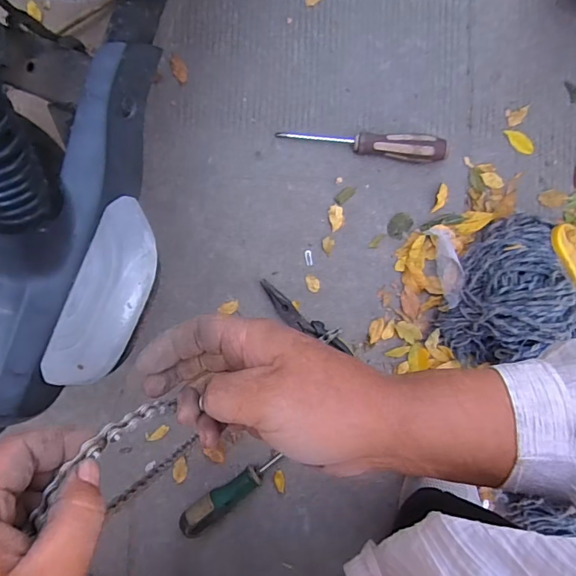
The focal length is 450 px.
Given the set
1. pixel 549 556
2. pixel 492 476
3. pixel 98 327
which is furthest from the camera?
pixel 98 327

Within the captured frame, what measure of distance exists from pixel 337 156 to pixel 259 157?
3.87 inches

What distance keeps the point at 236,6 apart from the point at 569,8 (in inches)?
16.90

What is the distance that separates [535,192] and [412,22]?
0.269 m

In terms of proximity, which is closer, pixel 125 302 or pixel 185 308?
pixel 125 302

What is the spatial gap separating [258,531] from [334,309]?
28.5cm

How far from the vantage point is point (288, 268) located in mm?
561

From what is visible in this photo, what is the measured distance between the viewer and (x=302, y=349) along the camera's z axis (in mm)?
219

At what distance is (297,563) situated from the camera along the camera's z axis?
1.819ft

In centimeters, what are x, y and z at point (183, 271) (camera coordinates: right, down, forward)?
(-13.1, -2.0, 56.9)

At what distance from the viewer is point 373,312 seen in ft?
1.844

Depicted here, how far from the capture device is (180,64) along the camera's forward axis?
22.42 inches

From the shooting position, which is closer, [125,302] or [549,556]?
[549,556]

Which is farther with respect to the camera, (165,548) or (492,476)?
(165,548)

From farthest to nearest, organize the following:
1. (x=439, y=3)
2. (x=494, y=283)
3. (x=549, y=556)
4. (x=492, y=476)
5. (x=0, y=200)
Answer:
(x=439, y=3) → (x=494, y=283) → (x=0, y=200) → (x=492, y=476) → (x=549, y=556)

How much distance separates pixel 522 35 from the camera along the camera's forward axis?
22.83 inches

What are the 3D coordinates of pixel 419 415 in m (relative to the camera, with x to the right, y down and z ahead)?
(0.062, 0.061, 0.213)

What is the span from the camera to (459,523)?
216 mm

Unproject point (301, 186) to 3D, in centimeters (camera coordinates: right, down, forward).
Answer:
(1.7, -12.9, 57.1)

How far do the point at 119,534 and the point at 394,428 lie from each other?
49.4 cm

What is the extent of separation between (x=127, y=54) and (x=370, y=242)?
350mm

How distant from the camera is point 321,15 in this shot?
57.6 centimetres

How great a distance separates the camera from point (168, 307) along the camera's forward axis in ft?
1.853
